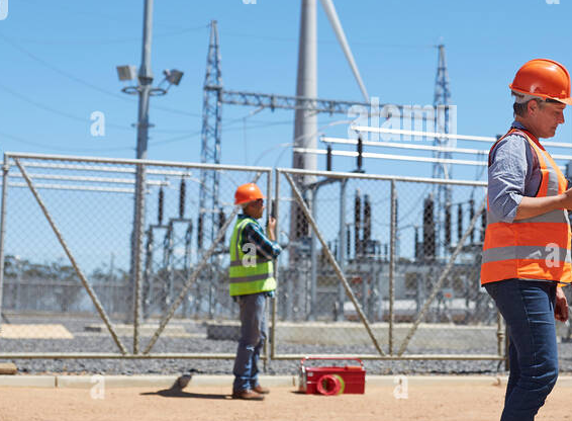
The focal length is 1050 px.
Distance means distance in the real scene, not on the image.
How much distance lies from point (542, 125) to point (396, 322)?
22815 mm

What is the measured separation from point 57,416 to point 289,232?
5941mm

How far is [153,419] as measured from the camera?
8.39 meters

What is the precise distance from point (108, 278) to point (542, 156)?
989 inches

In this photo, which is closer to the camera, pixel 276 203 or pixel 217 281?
pixel 276 203

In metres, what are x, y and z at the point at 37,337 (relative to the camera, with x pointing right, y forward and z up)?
(-5.05, 22.40, -2.59)

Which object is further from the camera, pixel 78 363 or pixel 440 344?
pixel 440 344

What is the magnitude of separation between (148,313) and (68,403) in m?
19.2

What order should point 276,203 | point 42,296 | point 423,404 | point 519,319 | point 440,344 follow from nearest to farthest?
point 519,319 < point 423,404 < point 276,203 < point 440,344 < point 42,296

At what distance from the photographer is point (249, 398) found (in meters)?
10.2

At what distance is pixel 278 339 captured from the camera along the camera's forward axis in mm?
23008

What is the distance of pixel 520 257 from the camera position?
4784mm

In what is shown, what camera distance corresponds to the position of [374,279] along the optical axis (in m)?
27.5

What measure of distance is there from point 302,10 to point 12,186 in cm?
2085

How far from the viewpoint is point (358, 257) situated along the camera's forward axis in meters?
25.6

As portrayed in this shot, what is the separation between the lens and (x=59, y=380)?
11.0 metres

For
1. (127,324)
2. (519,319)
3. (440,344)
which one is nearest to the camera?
(519,319)

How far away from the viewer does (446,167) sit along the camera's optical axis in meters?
35.2

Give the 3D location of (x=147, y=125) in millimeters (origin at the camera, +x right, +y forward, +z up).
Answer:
(-3270, 25413, 2011)

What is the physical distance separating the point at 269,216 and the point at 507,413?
7359 millimetres

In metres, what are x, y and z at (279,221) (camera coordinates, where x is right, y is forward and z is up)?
(-0.07, 12.54, -0.12)

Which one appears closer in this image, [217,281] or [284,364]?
[284,364]

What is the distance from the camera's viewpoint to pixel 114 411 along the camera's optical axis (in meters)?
8.91
